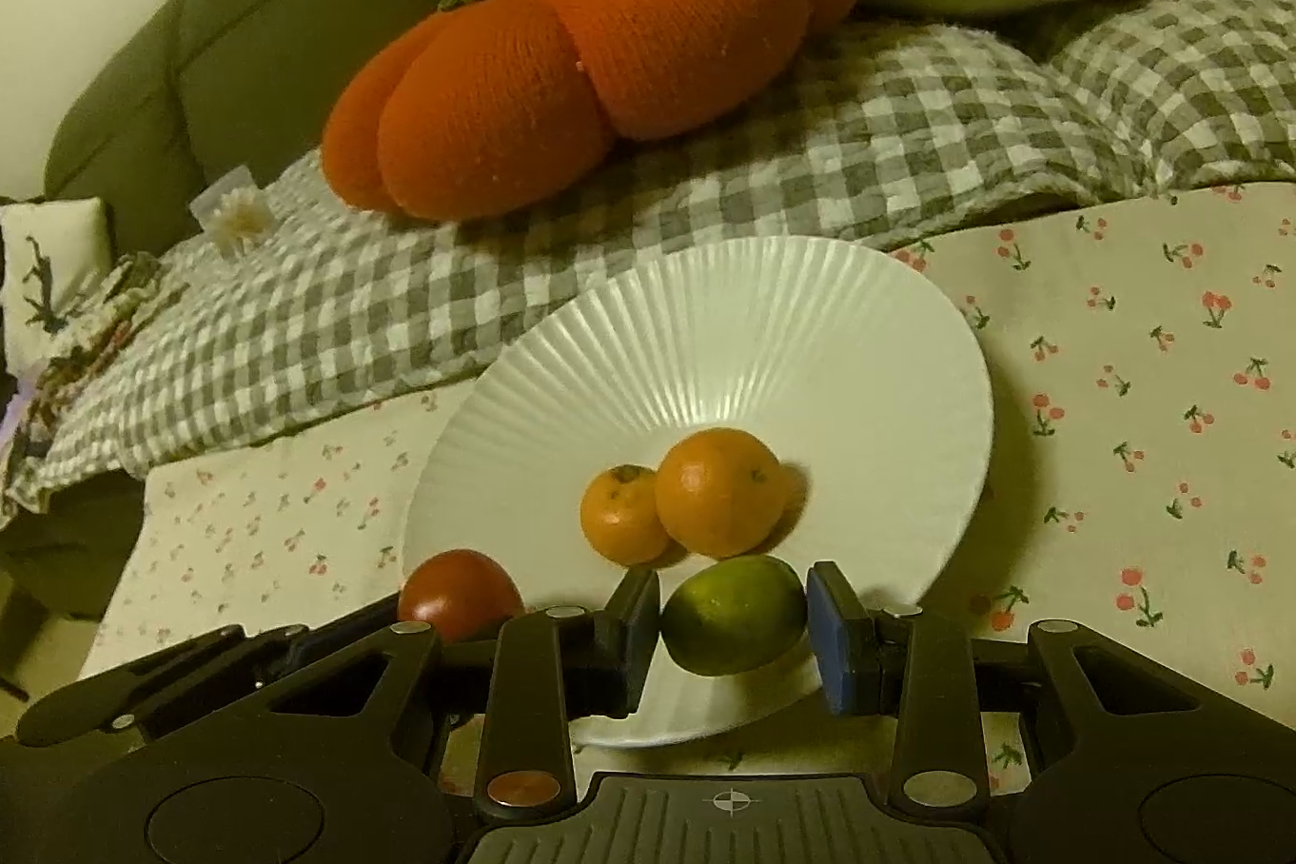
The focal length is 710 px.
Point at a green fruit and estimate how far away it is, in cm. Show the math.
Location: (740, 614)
Endpoints: (716, 564), (751, 669)
Apparent size = √((751 - 716)² + (669 - 564)²) = 111 px
Real size ≈ 2.2 cm
Depth = focal length · real size / apparent size = 710 · 2.2 / 111 = 14.1 cm
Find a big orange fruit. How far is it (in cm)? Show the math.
Location: (719, 489)
Endpoints: (686, 547), (753, 436)
Apparent size = √((753 - 686)² + (547 - 436)²) = 130 px
Real size ≈ 4.1 cm
Depth = focal length · real size / apparent size = 710 · 4.1 / 130 = 22.4 cm
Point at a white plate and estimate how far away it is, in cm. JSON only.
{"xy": [819, 347], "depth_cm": 26.7}
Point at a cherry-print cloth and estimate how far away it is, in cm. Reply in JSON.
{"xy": [1243, 450], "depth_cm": 19.4}
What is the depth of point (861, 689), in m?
0.096
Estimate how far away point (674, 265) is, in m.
0.308
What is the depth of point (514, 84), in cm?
29.8
